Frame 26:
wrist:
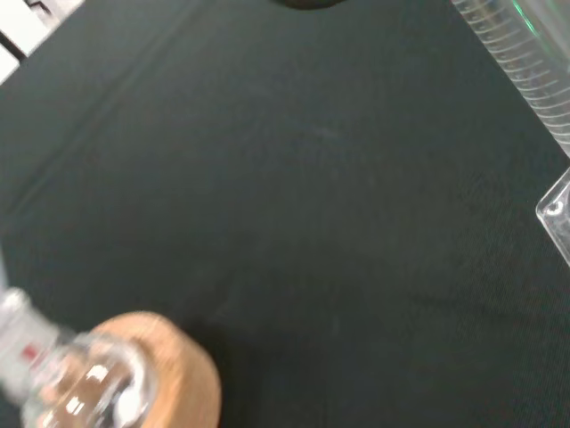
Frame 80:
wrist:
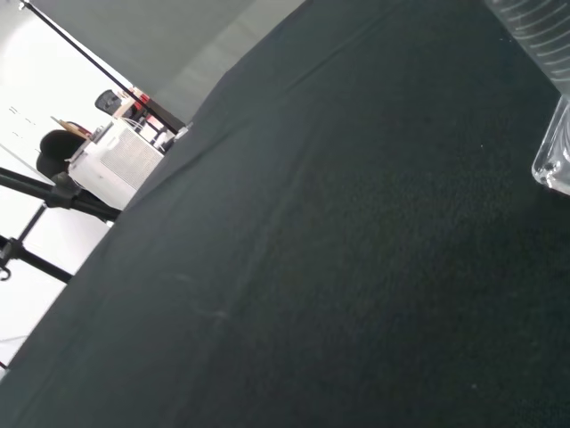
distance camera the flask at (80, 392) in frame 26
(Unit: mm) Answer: 202 mm.
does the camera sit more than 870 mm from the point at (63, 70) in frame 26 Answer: No.
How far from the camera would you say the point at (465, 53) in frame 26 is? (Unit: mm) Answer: Maybe 313 mm.
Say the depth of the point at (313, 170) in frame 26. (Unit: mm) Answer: Somewhere near 304 mm.
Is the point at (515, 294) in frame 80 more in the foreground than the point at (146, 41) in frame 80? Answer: Yes.
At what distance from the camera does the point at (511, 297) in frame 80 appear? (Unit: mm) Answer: It's about 141 mm away.
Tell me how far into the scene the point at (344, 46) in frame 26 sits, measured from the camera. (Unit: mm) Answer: Depth: 372 mm.
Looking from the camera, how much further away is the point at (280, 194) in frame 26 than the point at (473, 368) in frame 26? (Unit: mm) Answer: Approximately 106 mm.
